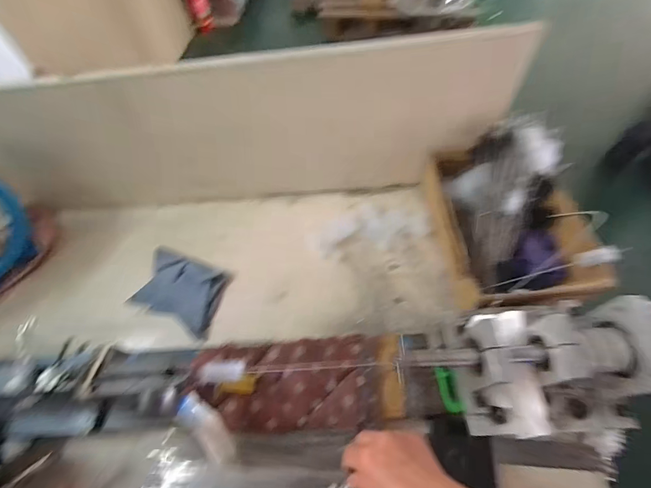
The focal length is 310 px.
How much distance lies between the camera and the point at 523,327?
1.155 ft

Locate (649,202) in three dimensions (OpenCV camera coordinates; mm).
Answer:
(1582, -204, 1529)

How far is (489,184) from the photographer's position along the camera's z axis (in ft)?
1.680

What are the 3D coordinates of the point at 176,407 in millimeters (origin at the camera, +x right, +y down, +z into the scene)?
(-157, 172, 330)

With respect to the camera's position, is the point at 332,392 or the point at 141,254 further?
the point at 141,254

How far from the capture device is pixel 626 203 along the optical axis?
157.8 centimetres

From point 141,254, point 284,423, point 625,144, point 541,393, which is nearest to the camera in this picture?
point 541,393

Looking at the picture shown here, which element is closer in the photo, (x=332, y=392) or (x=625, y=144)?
(x=332, y=392)

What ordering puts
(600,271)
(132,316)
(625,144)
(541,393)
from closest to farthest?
1. (541,393)
2. (600,271)
3. (132,316)
4. (625,144)

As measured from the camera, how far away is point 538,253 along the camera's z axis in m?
0.497

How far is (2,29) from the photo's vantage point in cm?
103.2

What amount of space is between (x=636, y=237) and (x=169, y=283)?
7.140ft

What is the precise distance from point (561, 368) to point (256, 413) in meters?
0.346

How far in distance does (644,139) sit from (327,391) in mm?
1882

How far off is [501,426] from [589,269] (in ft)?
0.862

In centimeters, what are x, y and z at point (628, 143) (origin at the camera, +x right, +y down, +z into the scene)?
(144.0, -47.8, 149.1)

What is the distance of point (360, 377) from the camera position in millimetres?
407

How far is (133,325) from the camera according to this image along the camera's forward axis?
1.705ft

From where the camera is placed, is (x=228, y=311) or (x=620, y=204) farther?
(x=620, y=204)

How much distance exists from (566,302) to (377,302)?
256 millimetres

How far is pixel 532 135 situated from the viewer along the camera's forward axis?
1.646 feet

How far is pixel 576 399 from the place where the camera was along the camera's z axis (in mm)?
357

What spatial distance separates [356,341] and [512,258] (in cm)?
28.7
